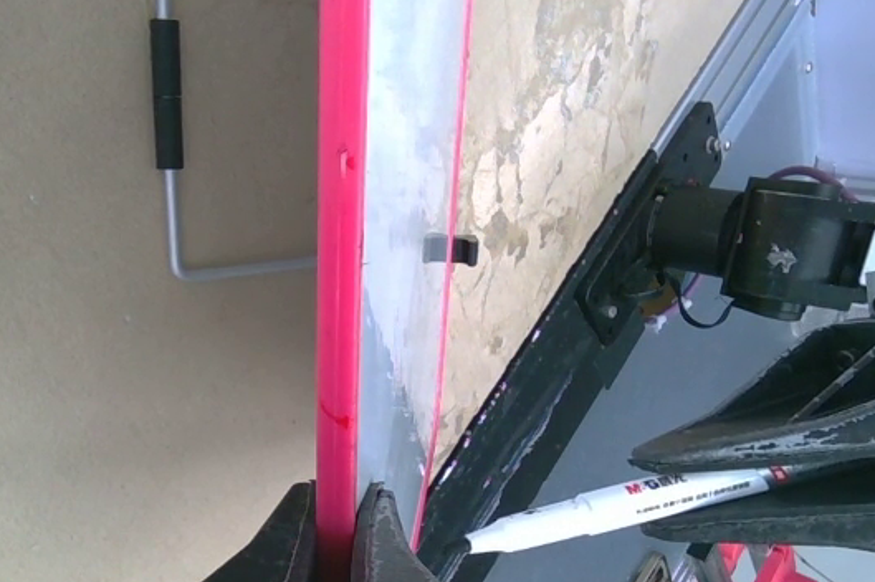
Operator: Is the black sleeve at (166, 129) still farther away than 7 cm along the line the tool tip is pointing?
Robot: Yes.
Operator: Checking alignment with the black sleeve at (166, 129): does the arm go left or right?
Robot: Left.
